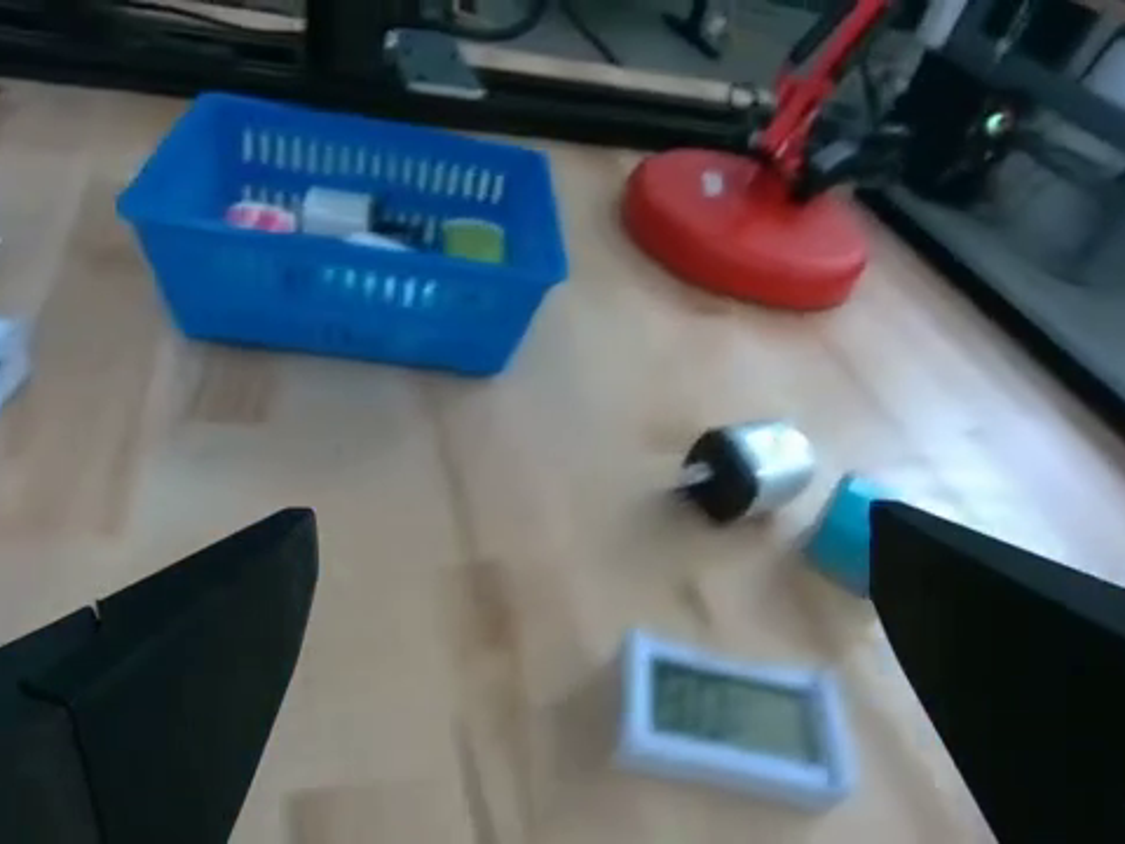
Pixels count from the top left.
<question>Grasp planning: width of the basket?</question>
<answer>149 mm.</answer>
<question>Depth reading at the basket?</question>
<answer>272 mm.</answer>
